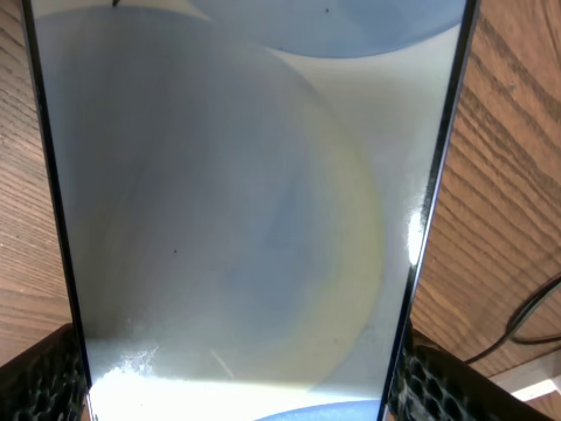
In camera coordinates, the spot at 375,212 has a depth of 75 mm.
Of the spot at 2,243 and the spot at 264,151, the one nearer the lens is the spot at 264,151.
Measured from the camera, the spot at 236,384 is 87 mm away.
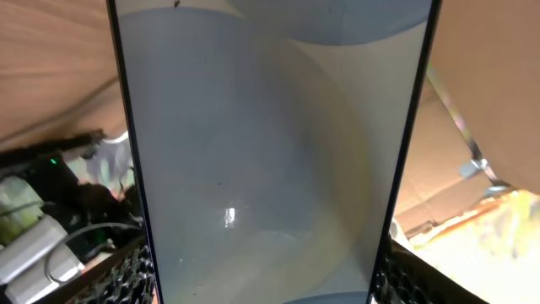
In camera coordinates, the spot at 469,34 has a depth of 547 mm.
Of the spot at 229,24 and the spot at 15,226, the one nearer the lens is the spot at 229,24.
Measured from the camera, the spot at 240,59 is 67 mm away.
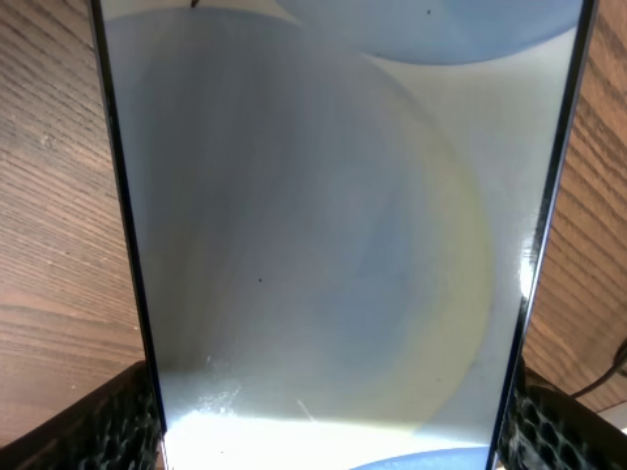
In camera coordinates, the spot at 217,50 has a depth of 63 mm.
Measured from the camera, the spot at 243,41 is 62 mm away.
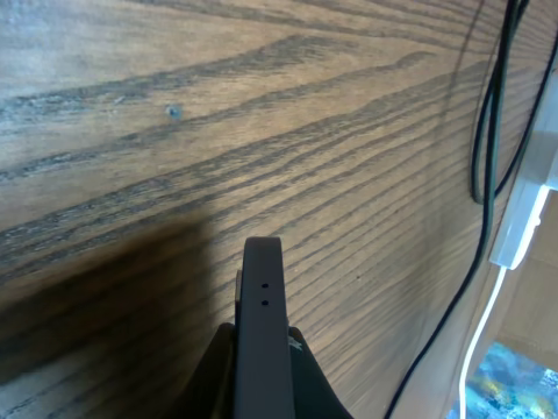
In camera coordinates, the spot at 459,355 has a depth of 514 mm.
Measured from the camera, the spot at 347,147 is 137 mm away.
